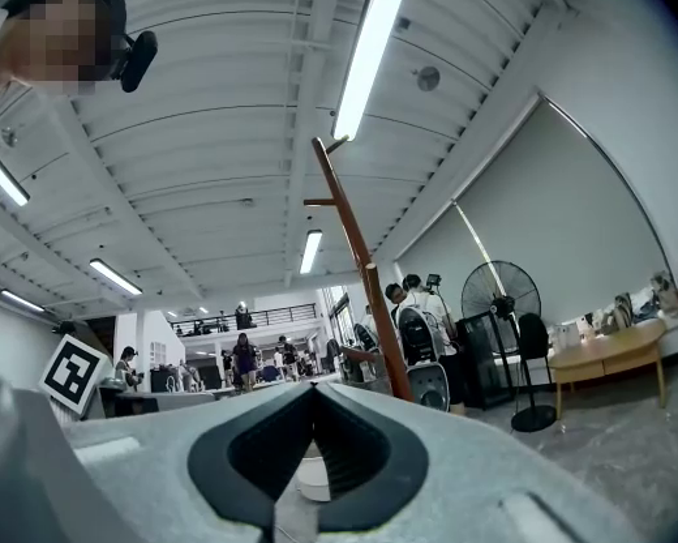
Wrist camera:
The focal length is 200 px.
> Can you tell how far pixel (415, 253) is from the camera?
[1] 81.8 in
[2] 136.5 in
2
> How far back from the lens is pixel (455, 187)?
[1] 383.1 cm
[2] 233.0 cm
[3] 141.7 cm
2
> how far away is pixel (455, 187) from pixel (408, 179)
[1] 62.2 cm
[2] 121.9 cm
1
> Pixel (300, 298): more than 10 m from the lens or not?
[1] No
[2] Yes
1
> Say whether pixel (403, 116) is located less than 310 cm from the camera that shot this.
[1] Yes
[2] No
1
